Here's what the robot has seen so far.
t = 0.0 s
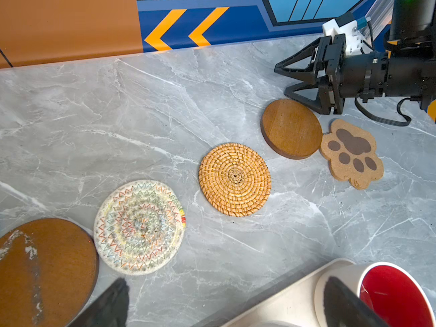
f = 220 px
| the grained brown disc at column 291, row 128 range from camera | 374 millimetres |
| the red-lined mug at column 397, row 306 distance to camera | 236 millimetres |
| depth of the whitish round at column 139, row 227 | 277 millimetres |
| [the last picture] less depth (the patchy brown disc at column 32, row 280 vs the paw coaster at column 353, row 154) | The patchy brown disc |
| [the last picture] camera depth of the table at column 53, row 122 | 322 millimetres |
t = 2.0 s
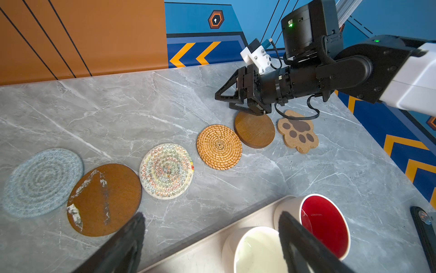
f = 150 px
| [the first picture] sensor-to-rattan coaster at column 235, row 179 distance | 325 millimetres |
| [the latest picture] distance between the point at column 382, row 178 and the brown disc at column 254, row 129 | 365 millimetres |
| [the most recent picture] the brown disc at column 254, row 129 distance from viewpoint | 389 millimetres |
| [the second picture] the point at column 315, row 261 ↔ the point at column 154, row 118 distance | 358 millimetres |
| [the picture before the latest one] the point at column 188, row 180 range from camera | 319 millimetres |
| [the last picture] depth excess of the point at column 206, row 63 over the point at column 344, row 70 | 320 millimetres |
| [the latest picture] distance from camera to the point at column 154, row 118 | 362 millimetres |
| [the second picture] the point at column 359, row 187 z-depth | 382 millimetres |
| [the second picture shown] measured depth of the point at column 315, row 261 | 64 millimetres |
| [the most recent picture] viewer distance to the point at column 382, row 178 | 407 millimetres |
